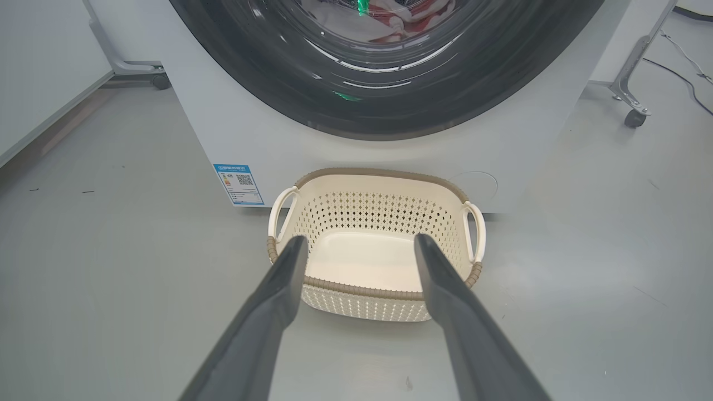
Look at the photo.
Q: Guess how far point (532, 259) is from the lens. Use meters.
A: 0.515 meters
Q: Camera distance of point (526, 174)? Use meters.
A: 0.468 meters
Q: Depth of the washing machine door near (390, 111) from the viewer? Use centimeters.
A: 35.1 centimeters
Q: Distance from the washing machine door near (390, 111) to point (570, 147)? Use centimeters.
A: 69.9 centimeters
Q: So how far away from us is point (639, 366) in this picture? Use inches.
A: 15.3 inches
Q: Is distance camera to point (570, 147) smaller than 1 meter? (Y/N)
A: Y
